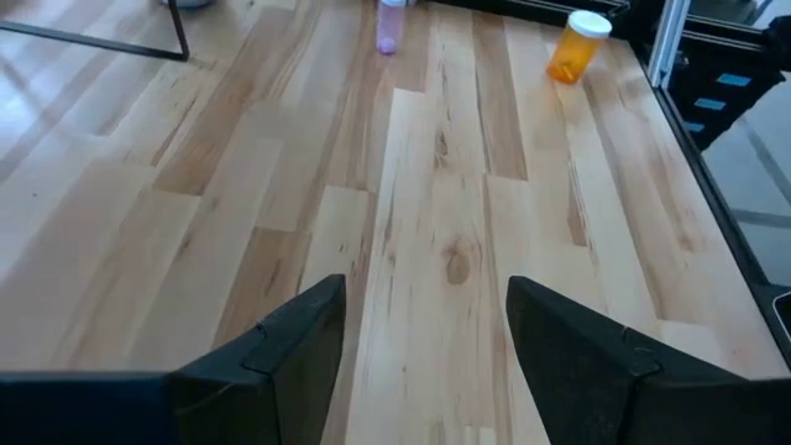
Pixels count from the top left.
### To slide the pink bottle @ column 392, row 25 toward the orange bottle @ column 576, row 46, which way should I push it, right or left, from the camera's view?
A) left
B) right
B) right

### Would it be false to say the pink bottle @ column 392, row 25 is to the right of the orange bottle @ column 576, row 46 from the camera's view?
A) no
B) yes
B) yes

